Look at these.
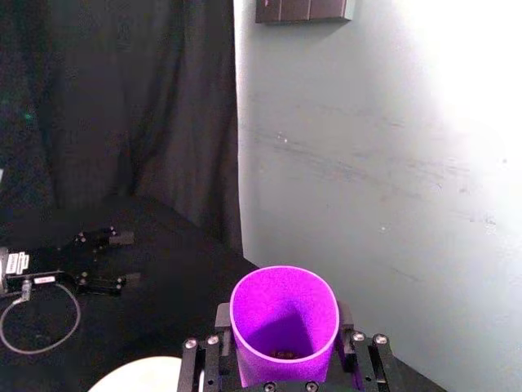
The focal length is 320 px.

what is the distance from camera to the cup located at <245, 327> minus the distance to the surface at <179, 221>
approx. -623 millimeters
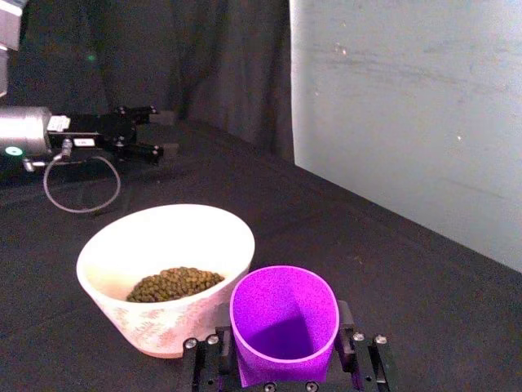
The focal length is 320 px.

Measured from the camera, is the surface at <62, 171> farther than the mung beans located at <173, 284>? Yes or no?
yes
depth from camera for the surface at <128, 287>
approx. 286 millimeters
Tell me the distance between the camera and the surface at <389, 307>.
approx. 300 millimeters
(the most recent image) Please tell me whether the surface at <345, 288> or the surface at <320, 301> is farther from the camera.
the surface at <345, 288>
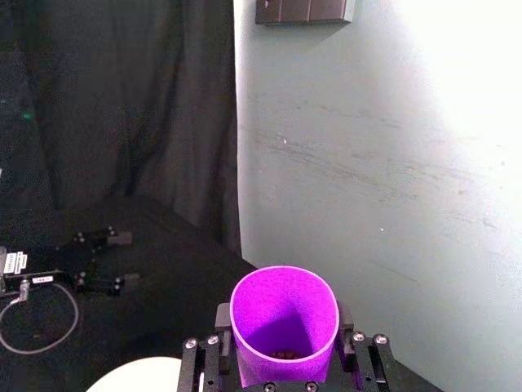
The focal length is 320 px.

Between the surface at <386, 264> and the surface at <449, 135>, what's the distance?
approx. 321 millimeters
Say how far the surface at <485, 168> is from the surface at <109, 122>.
approx. 837 millimeters
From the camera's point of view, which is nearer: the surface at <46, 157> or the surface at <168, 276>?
the surface at <168, 276>
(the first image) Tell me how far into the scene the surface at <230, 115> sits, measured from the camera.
approx. 895 millimeters
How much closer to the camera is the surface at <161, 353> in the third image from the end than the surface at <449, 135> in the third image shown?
155 millimeters
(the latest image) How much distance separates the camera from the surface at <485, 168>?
approx. 570 millimeters
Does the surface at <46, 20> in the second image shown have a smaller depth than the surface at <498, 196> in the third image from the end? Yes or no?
no
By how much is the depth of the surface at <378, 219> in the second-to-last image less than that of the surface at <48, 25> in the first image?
248 millimeters
